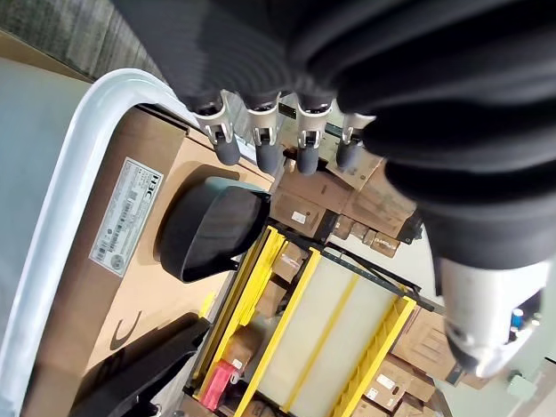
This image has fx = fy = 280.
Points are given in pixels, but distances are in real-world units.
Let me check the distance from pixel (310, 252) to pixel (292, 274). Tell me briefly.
Straight line: 0.215 m.
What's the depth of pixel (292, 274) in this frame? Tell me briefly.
Depth: 2.066 m.
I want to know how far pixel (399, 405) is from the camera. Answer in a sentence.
It's about 1.984 m away.
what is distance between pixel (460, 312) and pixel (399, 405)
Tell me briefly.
About 2.521 m.
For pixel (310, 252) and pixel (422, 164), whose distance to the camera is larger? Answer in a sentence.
I'd go with pixel (310, 252).
